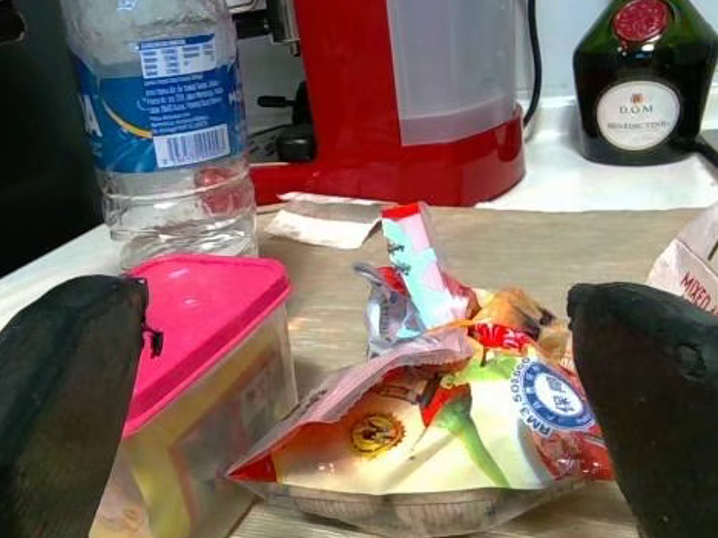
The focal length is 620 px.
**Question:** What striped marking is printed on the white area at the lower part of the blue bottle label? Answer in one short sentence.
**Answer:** It is a barcode made of thin vertical lines.

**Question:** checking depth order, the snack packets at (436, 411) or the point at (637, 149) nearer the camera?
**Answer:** snack packets at (436, 411)

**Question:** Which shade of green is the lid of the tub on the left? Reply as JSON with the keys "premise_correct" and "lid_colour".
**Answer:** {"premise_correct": false, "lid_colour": "bright pink"}

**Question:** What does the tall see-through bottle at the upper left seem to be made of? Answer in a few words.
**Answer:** Clear plastic

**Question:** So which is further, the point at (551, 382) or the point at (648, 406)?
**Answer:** point at (551, 382)

